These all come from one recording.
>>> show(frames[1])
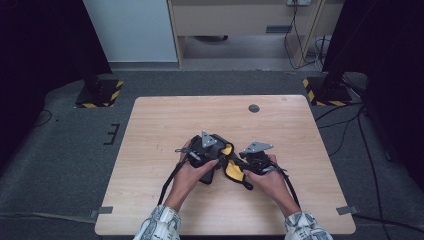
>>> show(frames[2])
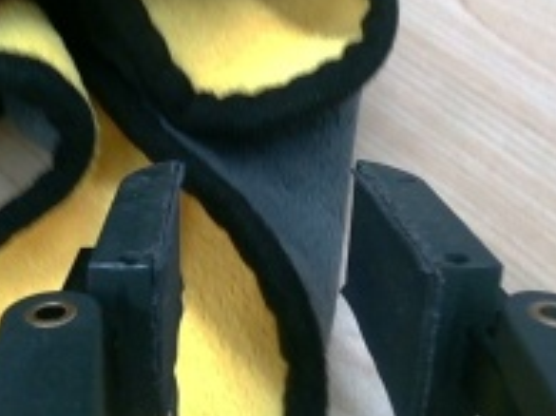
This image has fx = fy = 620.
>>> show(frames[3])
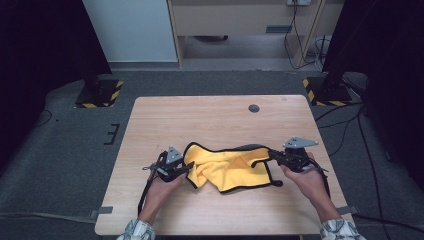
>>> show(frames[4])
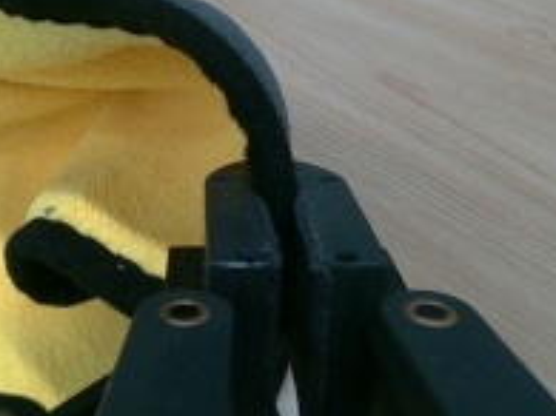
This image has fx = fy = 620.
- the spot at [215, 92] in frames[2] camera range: 13.1 cm.
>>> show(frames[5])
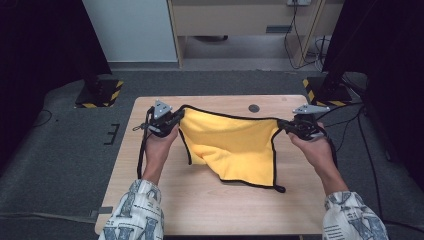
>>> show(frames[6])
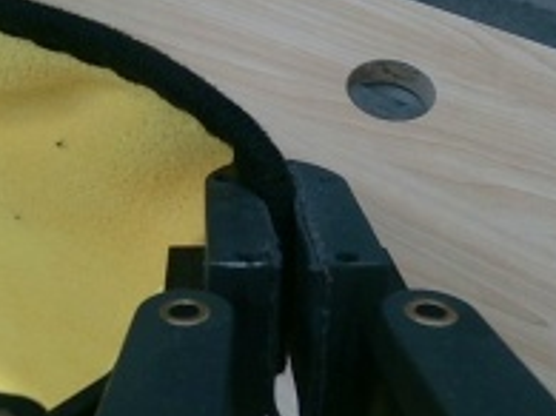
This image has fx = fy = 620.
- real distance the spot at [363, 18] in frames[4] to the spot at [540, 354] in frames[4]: 15.1 cm.
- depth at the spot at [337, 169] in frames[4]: 22.1 cm.
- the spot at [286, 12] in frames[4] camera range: 26.7 cm.
